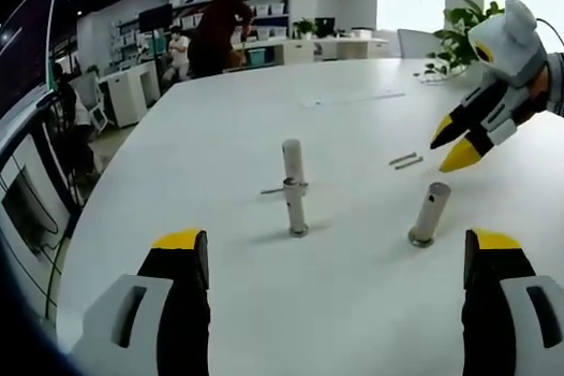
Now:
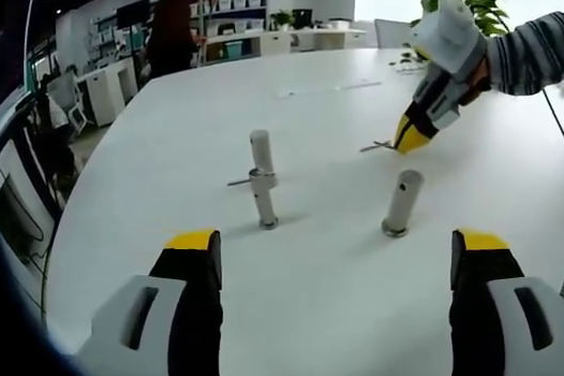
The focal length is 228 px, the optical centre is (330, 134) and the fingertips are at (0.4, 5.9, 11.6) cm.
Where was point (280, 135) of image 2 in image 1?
[310, 145]
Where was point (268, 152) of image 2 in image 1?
[299, 161]
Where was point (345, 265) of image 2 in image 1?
[372, 273]
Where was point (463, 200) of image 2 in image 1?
[490, 212]
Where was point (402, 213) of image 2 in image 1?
[429, 224]
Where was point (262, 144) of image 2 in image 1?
[293, 153]
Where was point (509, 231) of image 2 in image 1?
[531, 241]
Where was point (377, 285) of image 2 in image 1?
[402, 292]
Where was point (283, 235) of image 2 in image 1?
[312, 243]
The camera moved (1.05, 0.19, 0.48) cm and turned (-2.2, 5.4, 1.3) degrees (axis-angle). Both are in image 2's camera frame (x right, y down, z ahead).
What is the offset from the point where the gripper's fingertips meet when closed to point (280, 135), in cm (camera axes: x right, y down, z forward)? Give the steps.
In image 1: (310, 145)
Lens distortion: small
With the camera's turn undone = (310, 145) rotated by (2.2, -5.4, -1.3) degrees = (288, 137)
Shift in x = 288 - 280 = 8 px, too small to triangulate
Estimated depth ≈ 35.0 cm
Right of the camera ≈ -7.8 cm
Down from the camera ≈ 0.3 cm
Offset = (right, down, depth) - fingertips = (-7.8, 0.3, 35.0) - (0.4, 5.9, 11.6) = (-8.2, -5.6, 23.4) cm
Would the fingertips close on that exact spot? no
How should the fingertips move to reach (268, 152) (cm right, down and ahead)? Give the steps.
In image 1: (299, 161)
Lens distortion: small
With the camera's turn undone = (299, 161) rotated by (2.2, -5.4, -1.3) degrees = (277, 153)
Shift in x = 277 - 268 = 9 px, too small to triangulate
Estimated depth ≈ 23.0 cm
Right of the camera = (x - centre x) * depth / focal length = (268 - 330) * 23.0 / 228 = -6.3 cm
Down from the camera = (y - centre y) * depth / focal length = (152 - 134) * 23.0 / 228 = 1.8 cm
Offset = (right, down, depth) - fingertips = (-6.3, 1.8, 23.0) - (0.4, 5.9, 11.6) = (-6.7, -4.1, 11.4) cm
Would the fingertips close on that exact spot? no
